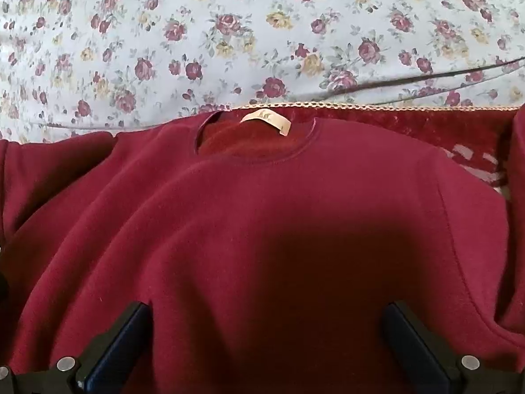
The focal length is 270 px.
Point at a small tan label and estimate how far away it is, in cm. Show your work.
Position in the image: (274, 119)
Opposite edges: (249, 113), (290, 127)
Apparent size = √((290 - 249)² + (127 - 113)²) = 43 px
Actual size ≈ 4.0 cm
Distance from the camera = focal length · actual size / apparent size = 270 · 4.0 / 43 = 25.1 cm
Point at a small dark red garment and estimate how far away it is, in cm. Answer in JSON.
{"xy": [328, 207], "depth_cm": 14.4}
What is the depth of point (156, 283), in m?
0.118
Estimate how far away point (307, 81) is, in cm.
26.7
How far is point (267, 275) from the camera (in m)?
0.119
